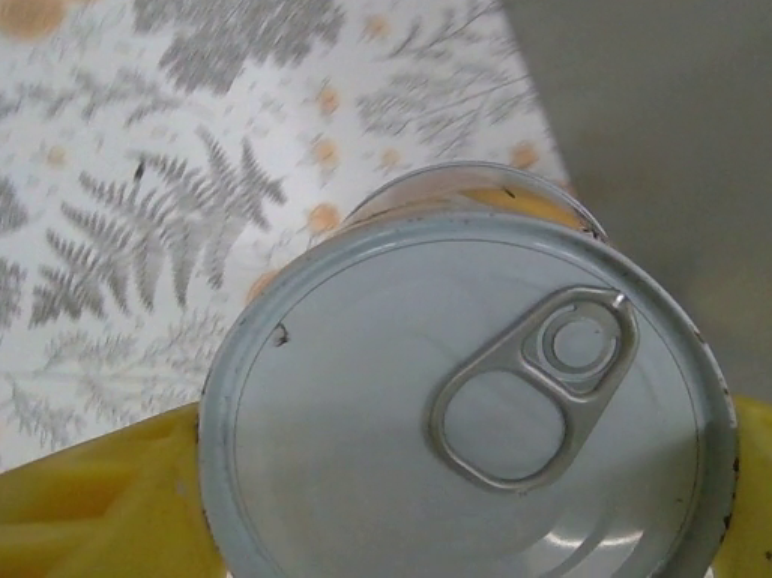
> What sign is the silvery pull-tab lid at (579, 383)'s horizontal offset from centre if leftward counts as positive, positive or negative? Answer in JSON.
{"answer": "negative"}
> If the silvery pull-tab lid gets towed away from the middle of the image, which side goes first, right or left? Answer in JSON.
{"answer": "right"}
